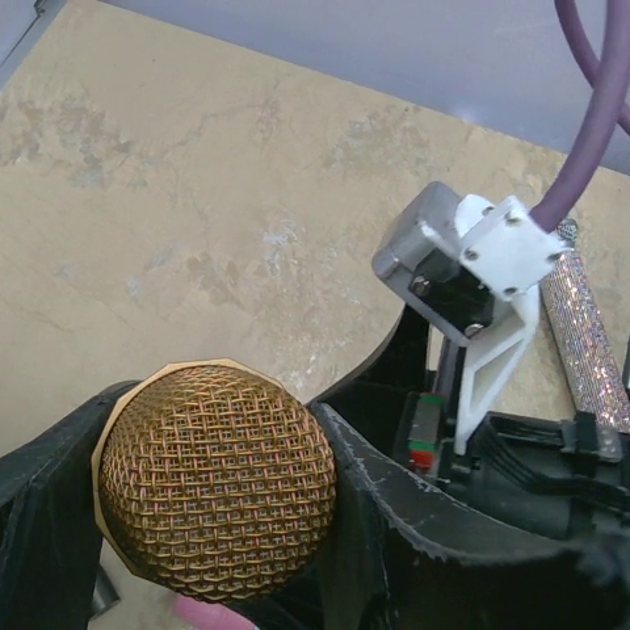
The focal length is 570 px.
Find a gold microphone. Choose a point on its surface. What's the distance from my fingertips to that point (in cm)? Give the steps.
Where the fingertips would meet: pixel (213, 412), depth ≈ 14.8 cm
Gold microphone: pixel (213, 465), depth ≈ 10.9 cm
Forward = object depth - fingertip depth = 10.9 - 14.8 = -3.9 cm
Right of the fingertips ≈ 0.2 cm
Down from the fingertips ≈ 0.4 cm
Distance = sqrt(forward^2 + right^2 + down^2) = sqrt((-3.9)^2 + 0.2^2 + 0.4^2) = 3.9 cm
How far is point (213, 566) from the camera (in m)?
0.10
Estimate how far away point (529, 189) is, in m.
0.59
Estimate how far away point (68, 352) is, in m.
0.52
